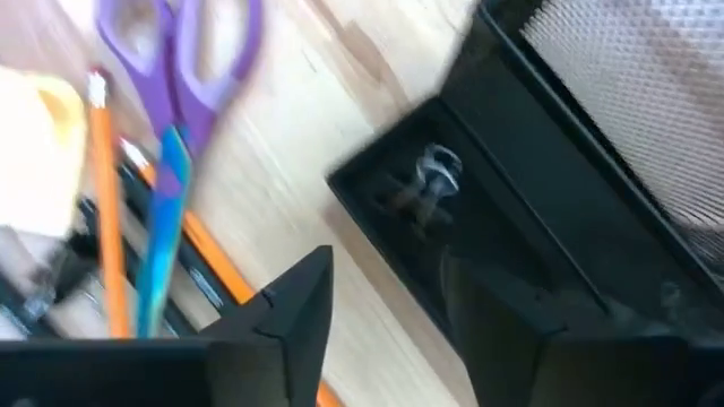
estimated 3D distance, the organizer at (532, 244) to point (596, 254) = 3.1 cm.
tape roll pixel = Tape roll not found.
